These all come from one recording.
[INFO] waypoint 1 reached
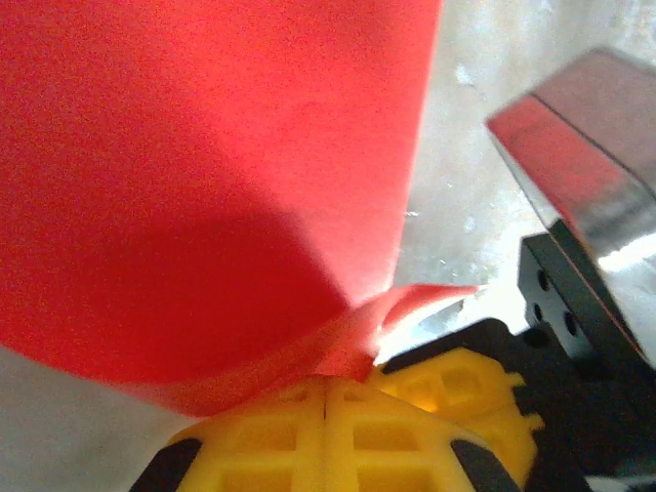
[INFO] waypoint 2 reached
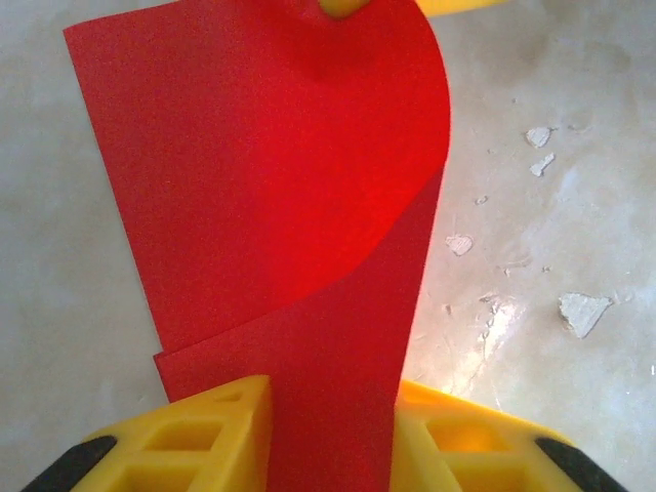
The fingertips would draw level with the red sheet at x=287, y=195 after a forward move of 4.1 cm.
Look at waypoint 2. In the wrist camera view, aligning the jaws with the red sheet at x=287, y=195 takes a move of 1.1 cm left and 3.5 cm up.
